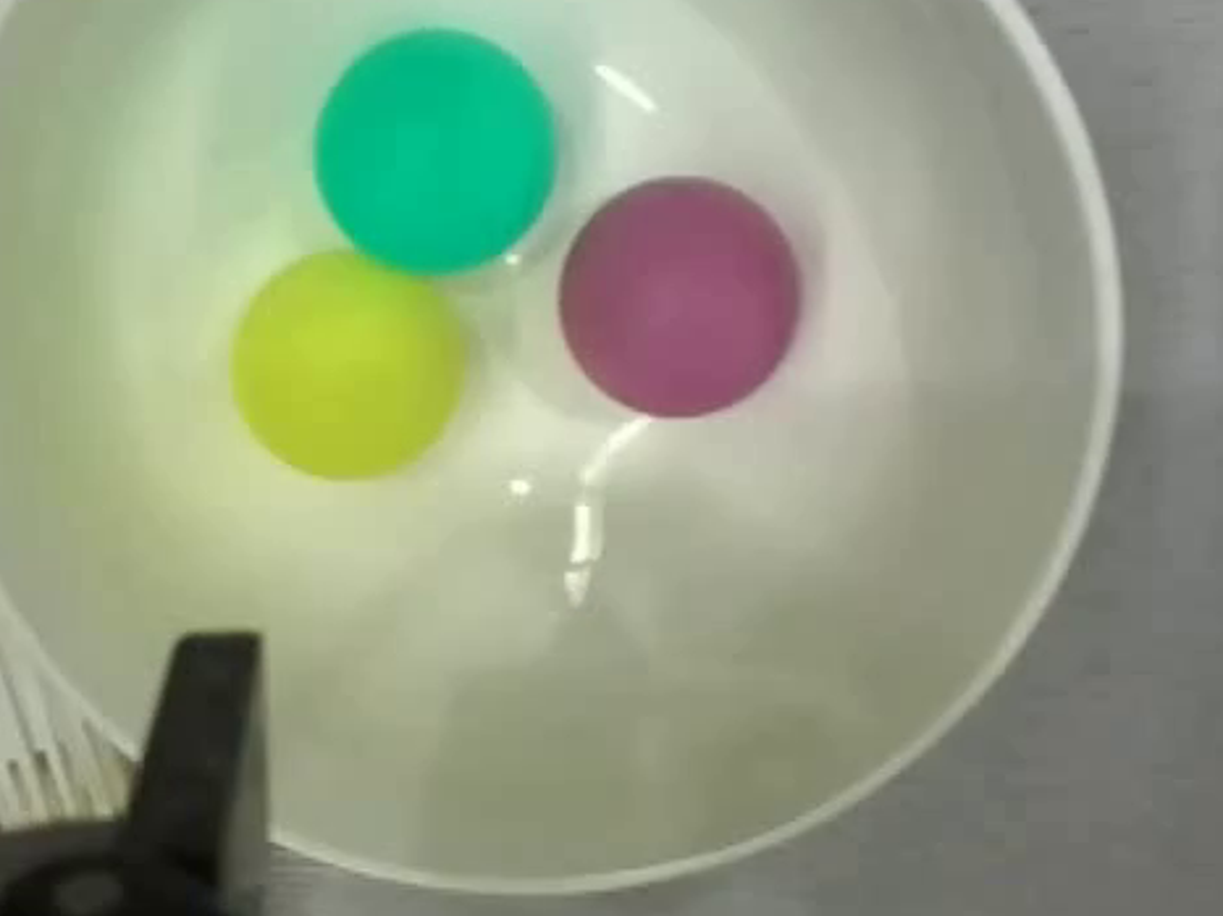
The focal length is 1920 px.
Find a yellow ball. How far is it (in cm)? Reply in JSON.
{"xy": [345, 342], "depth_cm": 33.5}
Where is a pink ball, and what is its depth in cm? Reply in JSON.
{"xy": [681, 290], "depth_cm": 31.9}
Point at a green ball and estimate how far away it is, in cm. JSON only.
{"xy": [436, 145], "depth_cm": 29.6}
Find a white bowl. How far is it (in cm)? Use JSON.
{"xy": [636, 631], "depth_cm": 34.4}
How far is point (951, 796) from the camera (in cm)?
38.3
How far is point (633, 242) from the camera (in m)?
0.322
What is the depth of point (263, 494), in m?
0.354
